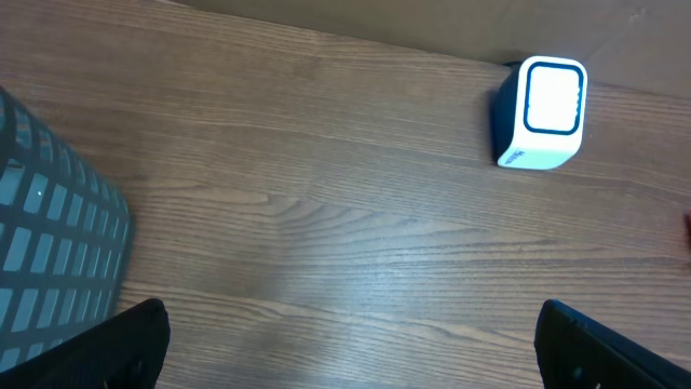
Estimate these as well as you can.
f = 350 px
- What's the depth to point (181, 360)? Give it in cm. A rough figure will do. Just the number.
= 37
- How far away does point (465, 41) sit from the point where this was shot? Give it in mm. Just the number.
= 494
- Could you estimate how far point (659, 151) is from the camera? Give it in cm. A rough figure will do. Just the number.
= 51
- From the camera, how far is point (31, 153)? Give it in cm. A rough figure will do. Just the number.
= 22
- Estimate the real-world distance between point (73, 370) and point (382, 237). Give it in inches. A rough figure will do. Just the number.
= 15
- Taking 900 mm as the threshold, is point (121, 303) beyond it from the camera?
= Nope.
